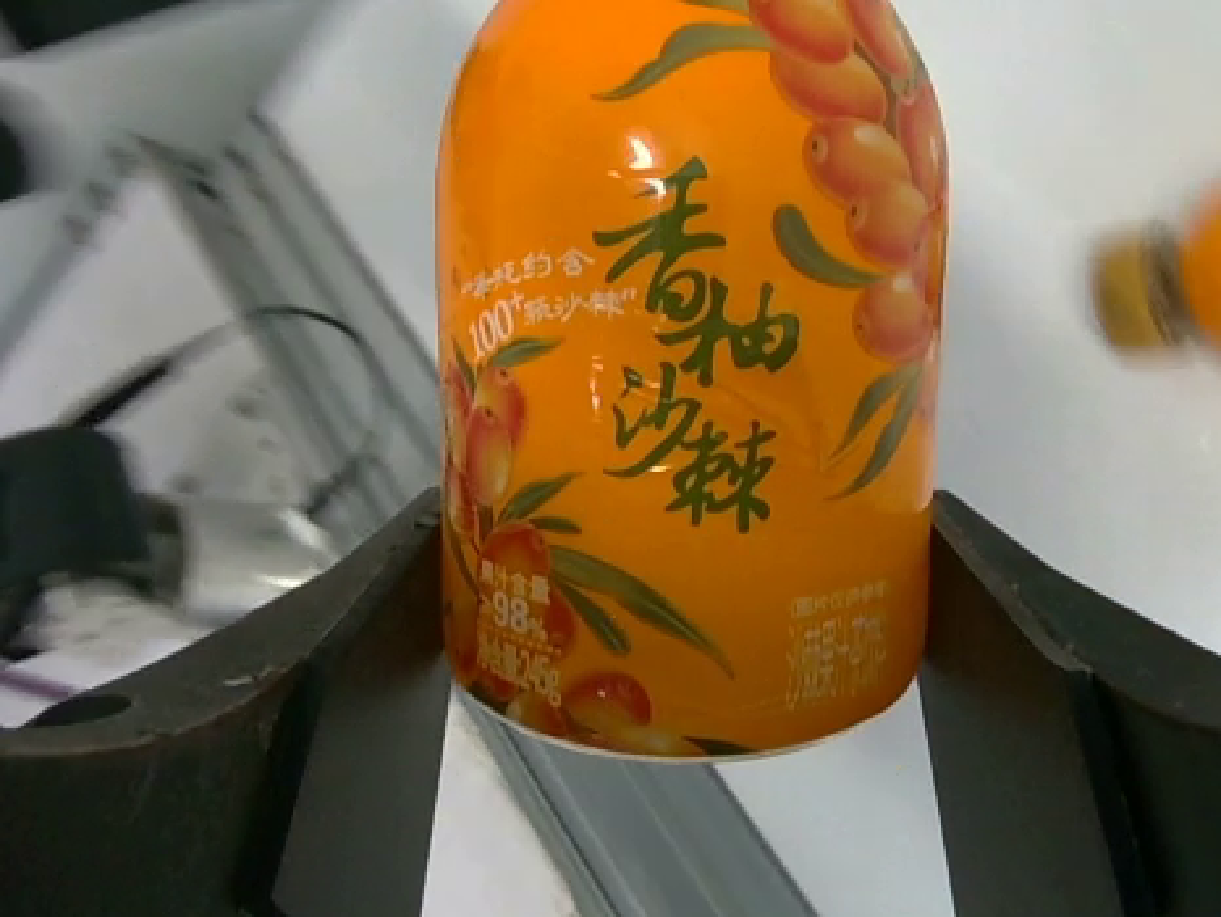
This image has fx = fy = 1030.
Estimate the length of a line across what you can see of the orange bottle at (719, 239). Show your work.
Real size ≈ 6.1 cm
Edges: (436, 239), (944, 239)
Apparent size = 944 − 436 = 508 px
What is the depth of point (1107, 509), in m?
0.34
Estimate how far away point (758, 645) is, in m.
0.11
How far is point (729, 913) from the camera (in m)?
0.38
